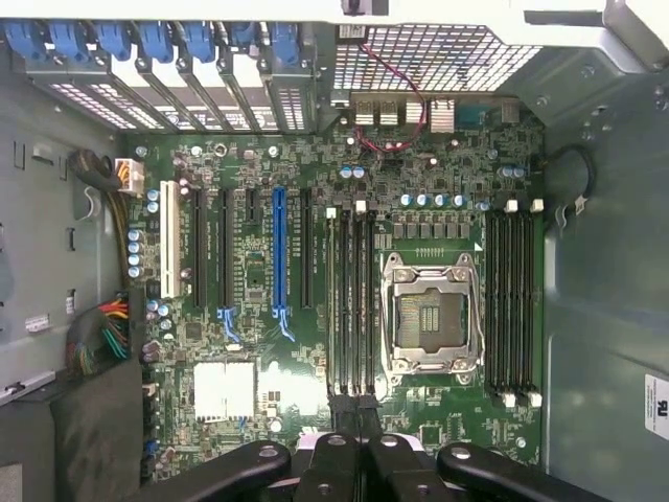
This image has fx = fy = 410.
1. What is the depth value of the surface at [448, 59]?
~23.1 cm
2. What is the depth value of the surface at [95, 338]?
~26.0 cm
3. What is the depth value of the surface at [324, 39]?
~20.7 cm
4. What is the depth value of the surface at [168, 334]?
~31.5 cm
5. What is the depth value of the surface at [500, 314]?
~32.1 cm
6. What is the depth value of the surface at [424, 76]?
~25.7 cm
